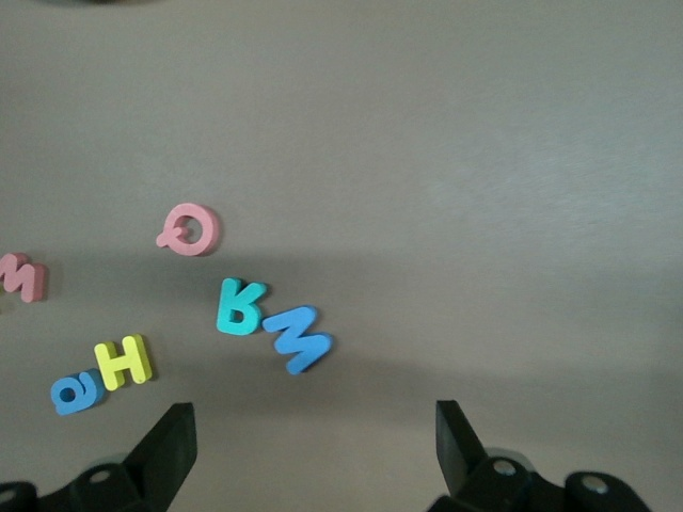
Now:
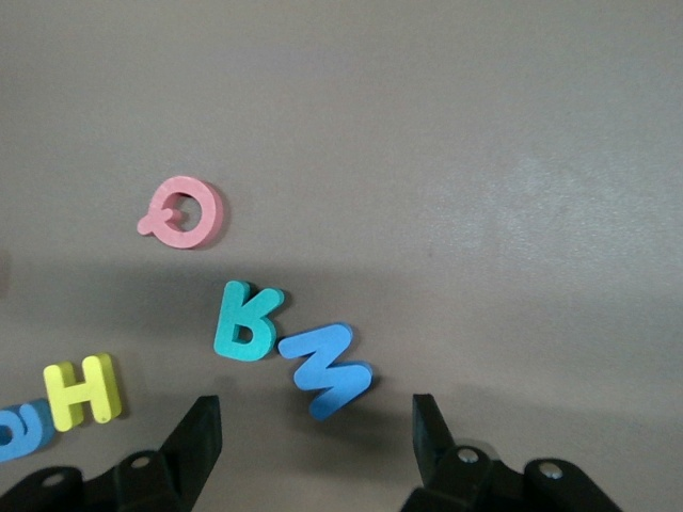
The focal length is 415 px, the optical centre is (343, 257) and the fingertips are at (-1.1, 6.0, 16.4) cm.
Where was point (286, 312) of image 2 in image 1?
[268, 298]
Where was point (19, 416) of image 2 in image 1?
[79, 381]
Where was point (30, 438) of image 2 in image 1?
[88, 397]
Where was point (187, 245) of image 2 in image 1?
[193, 254]
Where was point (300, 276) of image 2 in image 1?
[277, 272]
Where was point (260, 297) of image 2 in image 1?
[248, 289]
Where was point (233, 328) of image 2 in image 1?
[229, 312]
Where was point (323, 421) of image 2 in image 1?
[297, 375]
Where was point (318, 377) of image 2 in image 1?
[291, 345]
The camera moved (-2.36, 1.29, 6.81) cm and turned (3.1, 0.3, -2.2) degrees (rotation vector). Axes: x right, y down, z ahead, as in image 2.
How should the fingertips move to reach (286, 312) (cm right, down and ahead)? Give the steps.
In image 1: (268, 298)
Lens distortion: small
Corrected for the turn = (268, 298) rotated by (-3.1, -0.3, 2.2) degrees = (263, 318)
Shift in x = 263 - 286 = -23 px
Pixels from centre = 263 - 343 = -80 px
Depth = (focal length * move right - pixels from centre * move ahead) / shift = (415 * (-2.36) - (-80) * 6.81) / (-23) = (-979.4 - (-544.8)) / (-23) = -434.6 / (-23) = 18.9 cm
Right of the camera = (x - centre x) * depth / focal length = (286 - 343) * 18.9 / 415 = -2.6 cm
Down from the camera = (y - centre y) * depth / focal length = (312 - 257) * 18.9 / 415 = 2.5 cm
From the fingertips = (right, down, depth) - fingertips = (-2.6, 2.5, 18.9) - (-1.1, 6.0, 16.4) = (-1.5, -3.5, 2.5) cm
Between the fingers? no
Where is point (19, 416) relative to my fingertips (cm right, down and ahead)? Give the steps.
In image 1: (79, 381)
Lens distortion: small
Corrected for the turn = (79, 381) rotated by (-3.1, -0.3, 2.2) degrees = (66, 396)
Shift in x = 66 - 19 = 47 px
Pixels from centre = 66 - 343 = -277 px
Depth = (focal length * move right - pixels from centre * move ahead) / shift = (415 * (-2.36) - (-277) * 6.81) / 47 = (-979.4 - (-1886.37)) / 47 = 906.97 / 47 = 19.3 cm
Right of the camera: about -15.3 cm
Down from the camera: about 7.5 cm
From the fingertips = (right, down, depth) - fingertips = (-15.3, 7.5, 19.3) - (-1.1, 6.0, 16.4) = (-14.2, 1.5, 2.9) cm
Between the fingers? no
